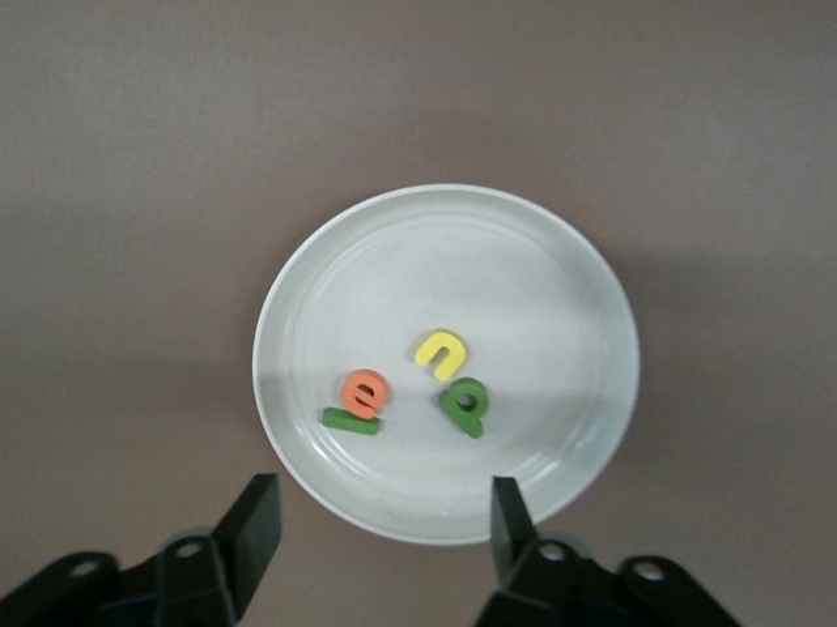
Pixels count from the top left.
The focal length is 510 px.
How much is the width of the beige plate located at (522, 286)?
7.8 inches
